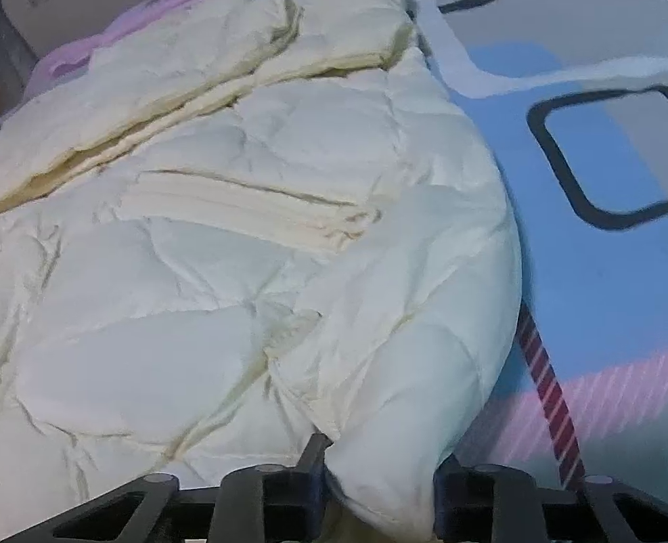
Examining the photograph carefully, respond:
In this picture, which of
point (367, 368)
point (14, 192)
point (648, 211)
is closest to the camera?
point (367, 368)

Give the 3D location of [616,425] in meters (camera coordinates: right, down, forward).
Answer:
(0.097, 0.052, 0.149)

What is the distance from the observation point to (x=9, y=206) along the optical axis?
1.265ft

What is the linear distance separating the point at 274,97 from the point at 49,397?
0.227 m

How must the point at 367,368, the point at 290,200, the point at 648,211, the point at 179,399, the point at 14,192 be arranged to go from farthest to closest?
1. the point at 14,192
2. the point at 290,200
3. the point at 648,211
4. the point at 179,399
5. the point at 367,368

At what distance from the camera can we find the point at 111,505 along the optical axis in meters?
0.078

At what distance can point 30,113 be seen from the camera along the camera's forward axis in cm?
50.8

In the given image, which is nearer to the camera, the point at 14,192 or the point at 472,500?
the point at 472,500

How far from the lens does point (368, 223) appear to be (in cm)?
22.2

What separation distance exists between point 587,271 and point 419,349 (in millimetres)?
105

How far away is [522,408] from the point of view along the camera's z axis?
165 millimetres

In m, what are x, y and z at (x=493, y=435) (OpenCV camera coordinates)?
(0.055, 0.056, 0.162)

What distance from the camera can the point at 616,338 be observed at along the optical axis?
16.9cm

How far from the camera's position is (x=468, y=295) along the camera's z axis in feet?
0.471

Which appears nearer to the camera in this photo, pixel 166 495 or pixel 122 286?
pixel 166 495

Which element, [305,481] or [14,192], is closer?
[305,481]

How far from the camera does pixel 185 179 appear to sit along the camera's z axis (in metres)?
0.267

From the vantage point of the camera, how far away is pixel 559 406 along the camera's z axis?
0.161m

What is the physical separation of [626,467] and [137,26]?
97.7 centimetres

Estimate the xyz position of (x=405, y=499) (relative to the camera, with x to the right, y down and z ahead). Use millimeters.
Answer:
(16, 52, 107)

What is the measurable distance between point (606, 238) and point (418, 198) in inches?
3.50

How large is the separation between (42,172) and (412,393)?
14.92 inches

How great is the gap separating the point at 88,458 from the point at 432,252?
13.4 cm
